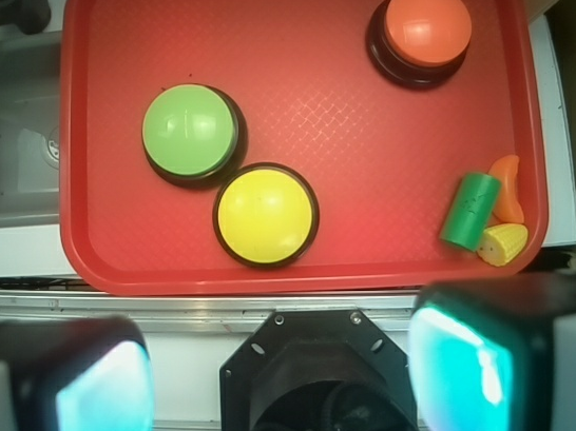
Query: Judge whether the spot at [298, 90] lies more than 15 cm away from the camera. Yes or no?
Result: Yes
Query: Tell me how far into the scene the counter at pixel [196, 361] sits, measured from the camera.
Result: 11.3 in
